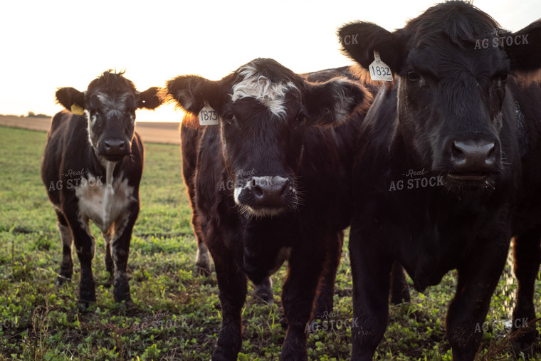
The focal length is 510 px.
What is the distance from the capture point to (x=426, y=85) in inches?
119

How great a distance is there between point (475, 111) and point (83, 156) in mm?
4404

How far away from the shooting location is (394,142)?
343cm

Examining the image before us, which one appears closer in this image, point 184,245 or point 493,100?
point 493,100

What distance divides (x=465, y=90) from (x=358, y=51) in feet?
2.89

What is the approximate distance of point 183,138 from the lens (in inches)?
246

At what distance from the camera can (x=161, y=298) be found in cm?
521

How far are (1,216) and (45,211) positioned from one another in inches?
49.4

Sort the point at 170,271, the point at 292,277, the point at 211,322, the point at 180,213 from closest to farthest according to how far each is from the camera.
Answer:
the point at 292,277 → the point at 211,322 → the point at 170,271 → the point at 180,213

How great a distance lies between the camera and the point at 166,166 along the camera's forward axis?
27.7m

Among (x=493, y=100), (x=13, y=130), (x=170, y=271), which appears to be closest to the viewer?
(x=493, y=100)

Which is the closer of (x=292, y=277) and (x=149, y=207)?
(x=292, y=277)

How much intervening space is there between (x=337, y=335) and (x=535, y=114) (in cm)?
236

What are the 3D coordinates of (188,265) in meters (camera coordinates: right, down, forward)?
(-1.05, 1.09, 6.57)

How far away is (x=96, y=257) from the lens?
23.1 ft

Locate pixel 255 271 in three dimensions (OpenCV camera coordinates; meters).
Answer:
(-0.10, 0.65, 3.65)

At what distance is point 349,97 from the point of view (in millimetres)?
3797

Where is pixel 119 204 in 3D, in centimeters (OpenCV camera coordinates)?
(-170, 27, 575)

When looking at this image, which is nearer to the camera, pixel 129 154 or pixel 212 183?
pixel 212 183

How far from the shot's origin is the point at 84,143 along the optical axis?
19.1 feet

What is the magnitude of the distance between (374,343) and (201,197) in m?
1.75

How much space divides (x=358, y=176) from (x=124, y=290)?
2881mm

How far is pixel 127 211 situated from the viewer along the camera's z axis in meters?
5.77
